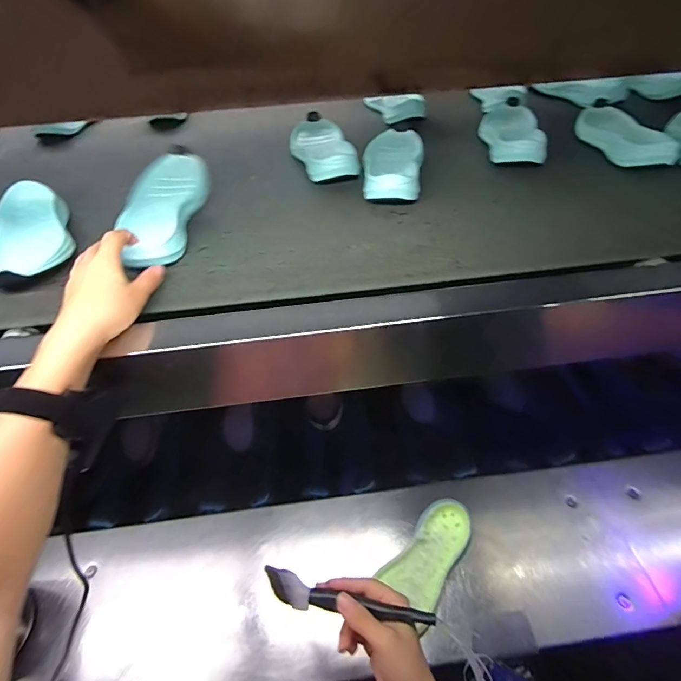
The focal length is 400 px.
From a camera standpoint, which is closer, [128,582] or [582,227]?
[582,227]

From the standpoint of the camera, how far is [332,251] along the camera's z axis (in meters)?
0.46

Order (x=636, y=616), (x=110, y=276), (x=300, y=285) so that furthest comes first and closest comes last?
1. (x=636, y=616)
2. (x=300, y=285)
3. (x=110, y=276)

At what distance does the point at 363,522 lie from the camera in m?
0.65

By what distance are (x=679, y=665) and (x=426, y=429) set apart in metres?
0.57

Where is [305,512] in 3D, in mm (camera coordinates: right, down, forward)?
(-59, 291, 669)

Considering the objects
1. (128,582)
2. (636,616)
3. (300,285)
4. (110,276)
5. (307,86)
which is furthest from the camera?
(128,582)

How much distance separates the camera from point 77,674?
55.2 centimetres

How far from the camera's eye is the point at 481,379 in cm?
76.4

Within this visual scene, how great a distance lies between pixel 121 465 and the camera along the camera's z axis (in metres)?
0.77

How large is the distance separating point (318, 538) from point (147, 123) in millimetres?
813

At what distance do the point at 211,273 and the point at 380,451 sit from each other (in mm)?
505

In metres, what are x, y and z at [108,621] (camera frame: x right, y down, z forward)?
(-0.346, 0.418, 0.591)

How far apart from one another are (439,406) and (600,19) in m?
0.70

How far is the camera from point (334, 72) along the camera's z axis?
12.1cm

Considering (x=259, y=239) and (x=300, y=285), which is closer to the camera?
(x=300, y=285)

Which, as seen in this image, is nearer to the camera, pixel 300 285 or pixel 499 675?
pixel 300 285

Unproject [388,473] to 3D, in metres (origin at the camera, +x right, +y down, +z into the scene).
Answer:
(0.094, 0.261, 0.776)

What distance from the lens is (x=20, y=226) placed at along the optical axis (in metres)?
0.48

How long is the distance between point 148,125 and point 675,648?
1.35m

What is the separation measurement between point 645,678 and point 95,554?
1192 mm

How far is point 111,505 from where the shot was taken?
0.76m

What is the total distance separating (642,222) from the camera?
0.47 meters
